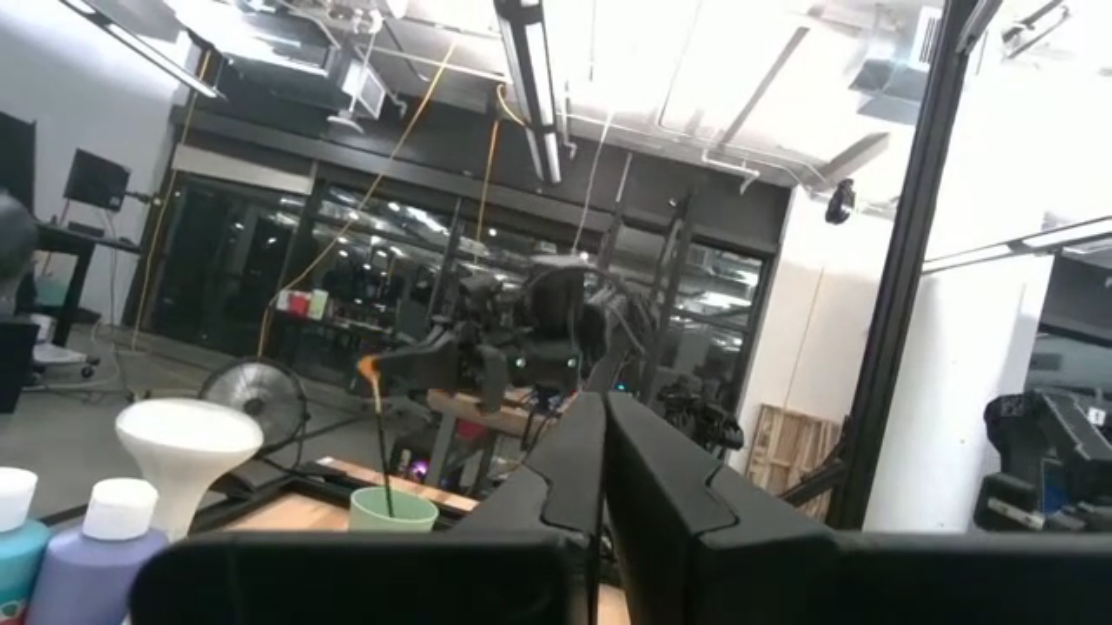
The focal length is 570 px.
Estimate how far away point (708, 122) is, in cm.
411.1
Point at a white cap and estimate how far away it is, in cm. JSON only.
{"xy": [125, 497], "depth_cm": 27.9}
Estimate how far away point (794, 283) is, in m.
4.62
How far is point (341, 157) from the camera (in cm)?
473.9
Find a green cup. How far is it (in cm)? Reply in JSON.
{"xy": [369, 502], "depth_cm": 53.9}
